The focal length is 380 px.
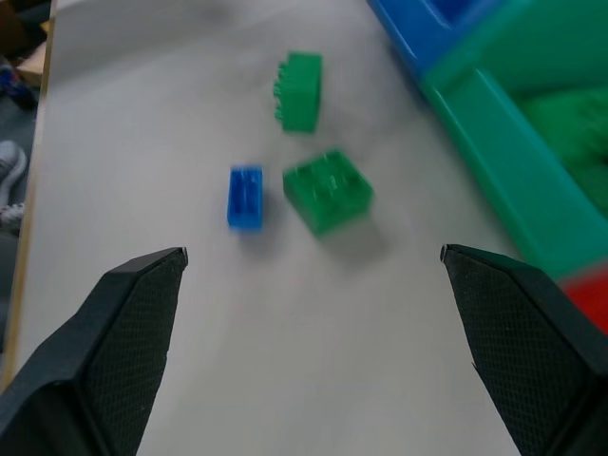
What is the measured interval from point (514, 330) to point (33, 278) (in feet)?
0.65

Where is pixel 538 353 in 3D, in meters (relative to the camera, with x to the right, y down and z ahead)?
(0.042, 0.022, 0.065)

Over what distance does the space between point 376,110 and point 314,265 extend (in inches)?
4.41

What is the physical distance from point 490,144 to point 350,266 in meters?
0.09

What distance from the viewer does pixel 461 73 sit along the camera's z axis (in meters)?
0.18

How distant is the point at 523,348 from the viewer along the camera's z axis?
0.224 ft

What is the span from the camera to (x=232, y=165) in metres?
0.21

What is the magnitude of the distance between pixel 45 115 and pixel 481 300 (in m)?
0.27

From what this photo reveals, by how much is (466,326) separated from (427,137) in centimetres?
15.3

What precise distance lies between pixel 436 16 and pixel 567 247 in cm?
13.7

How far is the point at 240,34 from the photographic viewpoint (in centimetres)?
27.7

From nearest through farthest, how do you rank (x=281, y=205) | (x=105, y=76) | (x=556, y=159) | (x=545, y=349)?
(x=545, y=349), (x=556, y=159), (x=281, y=205), (x=105, y=76)

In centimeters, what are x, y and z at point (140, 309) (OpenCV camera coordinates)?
(-3.1, 1.6, 7.2)

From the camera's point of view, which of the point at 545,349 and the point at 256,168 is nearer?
the point at 545,349

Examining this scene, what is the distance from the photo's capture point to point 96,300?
67 millimetres

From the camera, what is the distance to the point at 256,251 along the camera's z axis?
0.19 metres

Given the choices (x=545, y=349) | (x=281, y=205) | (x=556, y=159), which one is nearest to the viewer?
(x=545, y=349)

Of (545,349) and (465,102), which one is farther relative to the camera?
(465,102)

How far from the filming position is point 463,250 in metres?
0.09

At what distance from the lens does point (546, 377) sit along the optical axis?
6.3 centimetres

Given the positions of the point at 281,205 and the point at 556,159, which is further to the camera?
the point at 281,205

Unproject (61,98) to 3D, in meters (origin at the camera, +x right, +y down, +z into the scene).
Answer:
(-0.156, -0.084, 0.243)

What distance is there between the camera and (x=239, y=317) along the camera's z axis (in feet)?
0.55
